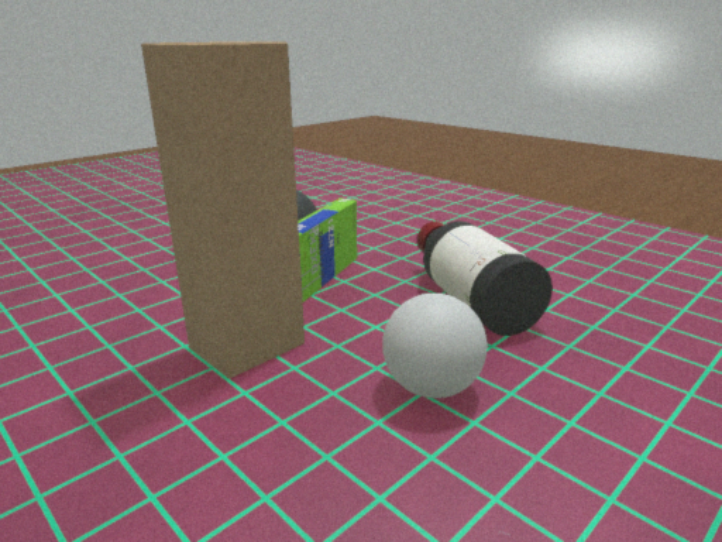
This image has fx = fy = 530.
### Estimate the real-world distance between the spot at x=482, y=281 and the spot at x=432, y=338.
8.9 centimeters

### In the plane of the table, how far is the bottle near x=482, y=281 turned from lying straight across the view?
71 degrees

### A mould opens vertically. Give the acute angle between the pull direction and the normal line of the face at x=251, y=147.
90 degrees

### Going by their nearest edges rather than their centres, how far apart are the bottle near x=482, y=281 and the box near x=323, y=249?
5.5 centimeters

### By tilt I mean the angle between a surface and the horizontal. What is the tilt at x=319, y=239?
90 degrees

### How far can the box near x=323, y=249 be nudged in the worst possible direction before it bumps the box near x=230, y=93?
3.2 centimeters

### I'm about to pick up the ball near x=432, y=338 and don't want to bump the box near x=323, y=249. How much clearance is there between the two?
10.7 centimeters

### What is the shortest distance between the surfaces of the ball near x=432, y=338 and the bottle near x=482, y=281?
3.2 centimeters

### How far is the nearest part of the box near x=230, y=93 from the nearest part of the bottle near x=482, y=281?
10.7 centimeters

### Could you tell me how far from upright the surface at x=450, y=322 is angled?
54 degrees

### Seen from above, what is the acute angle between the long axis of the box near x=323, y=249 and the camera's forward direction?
25 degrees

